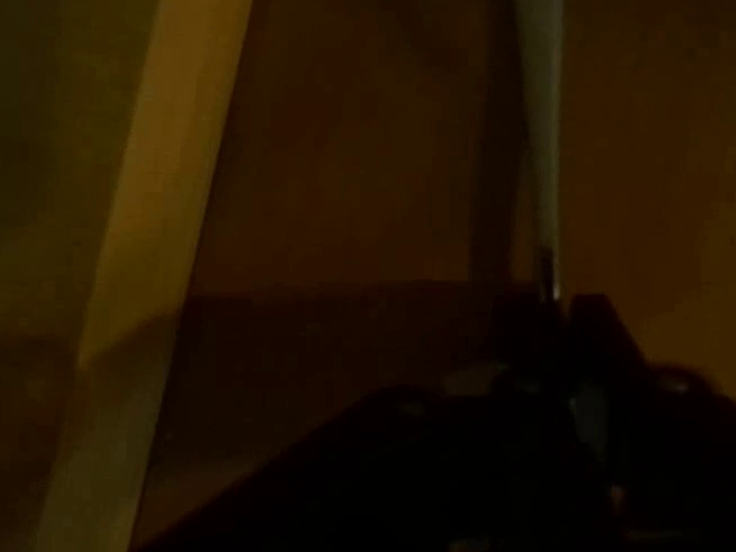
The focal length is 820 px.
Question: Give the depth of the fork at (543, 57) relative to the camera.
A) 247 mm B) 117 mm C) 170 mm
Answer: C)

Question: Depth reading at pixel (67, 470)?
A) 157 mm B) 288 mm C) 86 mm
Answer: A)

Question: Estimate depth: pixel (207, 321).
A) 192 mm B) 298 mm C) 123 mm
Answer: A)

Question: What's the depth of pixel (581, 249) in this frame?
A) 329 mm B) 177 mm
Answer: B)

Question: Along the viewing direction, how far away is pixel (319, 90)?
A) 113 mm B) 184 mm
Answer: B)

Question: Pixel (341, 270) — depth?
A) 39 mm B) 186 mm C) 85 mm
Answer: B)

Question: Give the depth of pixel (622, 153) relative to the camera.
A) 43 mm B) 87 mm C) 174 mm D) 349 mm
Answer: C)

